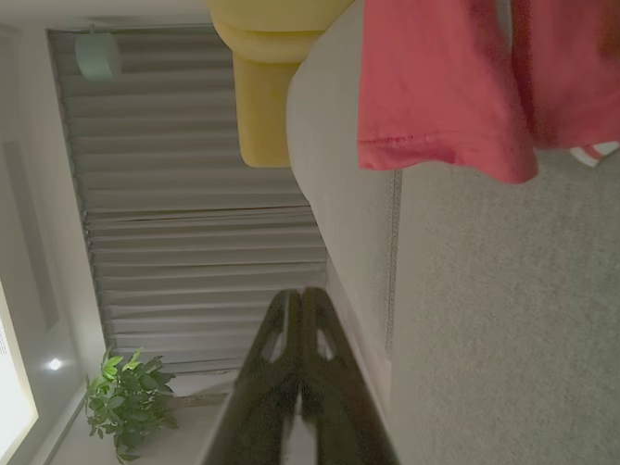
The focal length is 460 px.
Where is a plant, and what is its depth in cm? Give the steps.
Location: (129, 393)
Endpoints: (86, 411), (167, 404)
Apparent size = sqrt((167 - 86)^2 + (411 - 404)^2) = 81 px
Real size ≈ 60.8 cm
Distance = focal length * real size / apparent size = 460 * 60.8 / 81 = 345.3 cm
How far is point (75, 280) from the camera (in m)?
3.96
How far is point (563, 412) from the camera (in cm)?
17.1
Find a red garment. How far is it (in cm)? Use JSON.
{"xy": [462, 106], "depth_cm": 16.6}
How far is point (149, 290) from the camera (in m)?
4.09
